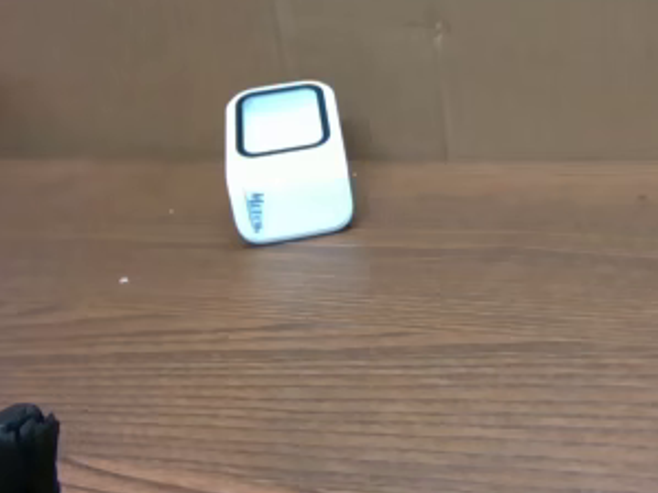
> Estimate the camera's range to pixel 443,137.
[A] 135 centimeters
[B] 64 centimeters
B
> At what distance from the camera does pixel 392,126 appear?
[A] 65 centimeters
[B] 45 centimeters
A
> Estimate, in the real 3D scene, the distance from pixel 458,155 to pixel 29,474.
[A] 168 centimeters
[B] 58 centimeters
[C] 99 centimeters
B
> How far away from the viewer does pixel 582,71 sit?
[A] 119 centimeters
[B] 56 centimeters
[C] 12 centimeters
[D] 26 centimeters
B
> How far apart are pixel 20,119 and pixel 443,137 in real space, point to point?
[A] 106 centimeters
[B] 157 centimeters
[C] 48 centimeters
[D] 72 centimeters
C
